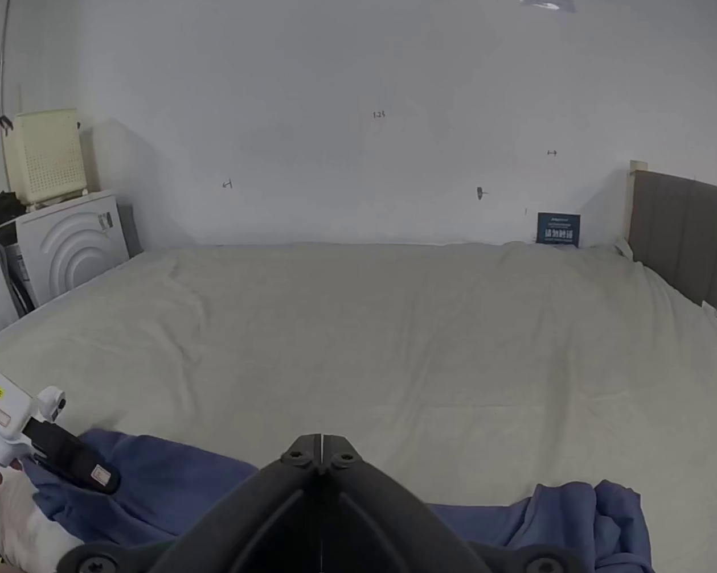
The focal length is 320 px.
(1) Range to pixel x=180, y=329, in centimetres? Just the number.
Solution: 58.3
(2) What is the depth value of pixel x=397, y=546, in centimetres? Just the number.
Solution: 5.3
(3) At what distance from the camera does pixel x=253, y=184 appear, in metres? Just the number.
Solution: 1.211
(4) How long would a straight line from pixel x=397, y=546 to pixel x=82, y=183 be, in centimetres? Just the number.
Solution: 190.5
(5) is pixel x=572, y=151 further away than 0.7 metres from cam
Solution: yes
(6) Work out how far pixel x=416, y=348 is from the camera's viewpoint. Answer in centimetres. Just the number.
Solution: 50.6
